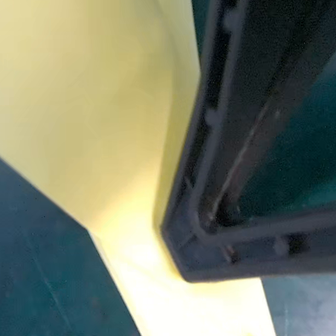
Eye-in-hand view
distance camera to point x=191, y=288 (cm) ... 9.6
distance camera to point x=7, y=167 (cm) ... 11.4
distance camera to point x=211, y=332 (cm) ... 9.3
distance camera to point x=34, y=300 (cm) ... 10.5
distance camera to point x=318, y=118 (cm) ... 10.3
